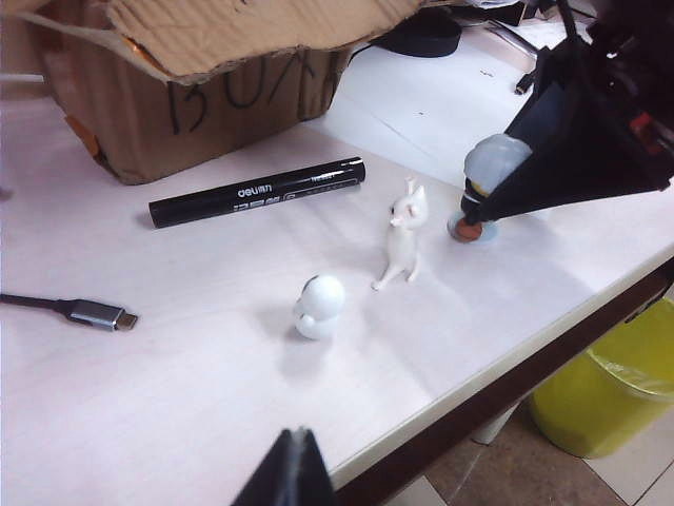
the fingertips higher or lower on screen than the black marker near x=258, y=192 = lower
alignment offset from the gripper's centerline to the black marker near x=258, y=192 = left by 5 centimetres / down by 3 centimetres
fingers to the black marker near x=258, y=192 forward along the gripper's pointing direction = 21 centimetres
